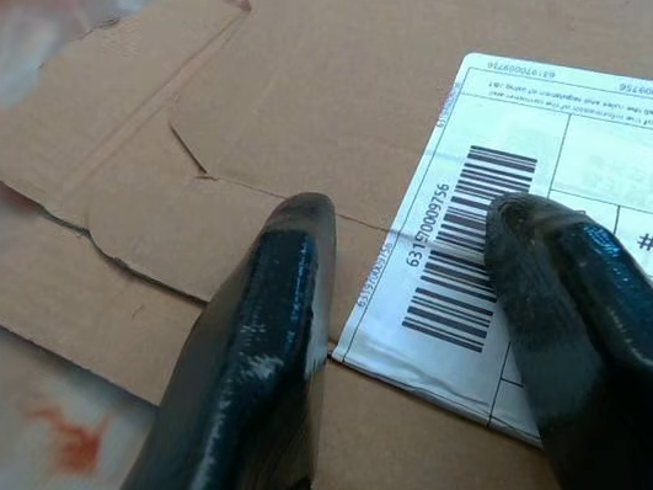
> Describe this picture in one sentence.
Two dark gripper fingers are held over a creased brown cardboard surface that has a white label with a barcode on it.
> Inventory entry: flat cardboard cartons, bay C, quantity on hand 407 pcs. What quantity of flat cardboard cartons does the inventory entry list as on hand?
The entry lists 407 pcs on hand.
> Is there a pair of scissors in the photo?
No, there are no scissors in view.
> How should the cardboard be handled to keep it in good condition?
Hold it gently and keep it dry.
> Give the depth of pixel (557,186) relative to the camera.
11.2 centimetres.
